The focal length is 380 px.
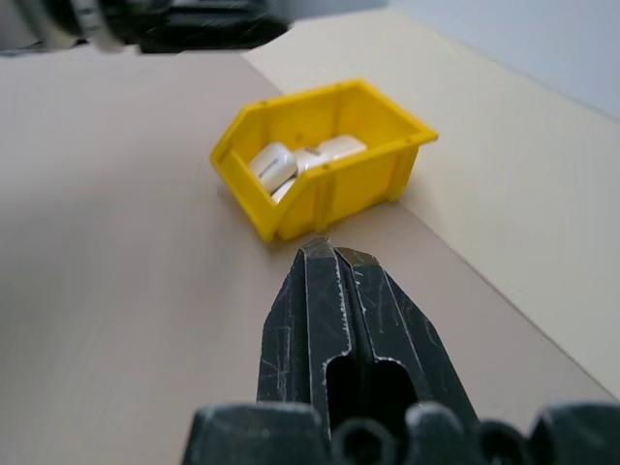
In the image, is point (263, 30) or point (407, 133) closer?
point (263, 30)

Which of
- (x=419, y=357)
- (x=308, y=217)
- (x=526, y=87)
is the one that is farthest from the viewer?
(x=526, y=87)

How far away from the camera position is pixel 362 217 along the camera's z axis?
1.203ft

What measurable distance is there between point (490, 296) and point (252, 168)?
0.232 m

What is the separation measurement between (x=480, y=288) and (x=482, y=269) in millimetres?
19

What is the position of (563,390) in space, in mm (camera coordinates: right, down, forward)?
(181, 111, 266)

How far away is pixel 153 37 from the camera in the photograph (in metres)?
0.228

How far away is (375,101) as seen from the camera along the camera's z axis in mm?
370

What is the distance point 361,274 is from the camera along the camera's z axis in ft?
0.238

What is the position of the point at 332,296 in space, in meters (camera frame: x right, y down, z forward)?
(0.005, 0.011, 0.067)

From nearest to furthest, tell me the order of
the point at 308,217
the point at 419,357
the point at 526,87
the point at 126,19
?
the point at 419,357
the point at 126,19
the point at 308,217
the point at 526,87

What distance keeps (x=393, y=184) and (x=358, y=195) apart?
0.041 meters

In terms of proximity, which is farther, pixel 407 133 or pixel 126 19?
pixel 407 133

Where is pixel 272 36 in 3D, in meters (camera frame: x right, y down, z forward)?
(-0.021, -0.123, 0.238)

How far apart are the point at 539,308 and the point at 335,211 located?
0.612 feet

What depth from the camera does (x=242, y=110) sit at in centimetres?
33.6

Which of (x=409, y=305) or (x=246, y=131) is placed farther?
(x=246, y=131)

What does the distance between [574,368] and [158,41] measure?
363 millimetres

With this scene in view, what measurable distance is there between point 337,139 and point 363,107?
4.2cm

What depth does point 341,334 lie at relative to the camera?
61 mm

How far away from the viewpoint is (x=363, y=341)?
6.2 centimetres

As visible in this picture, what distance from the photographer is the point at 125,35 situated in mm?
228

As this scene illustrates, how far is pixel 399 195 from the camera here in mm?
376
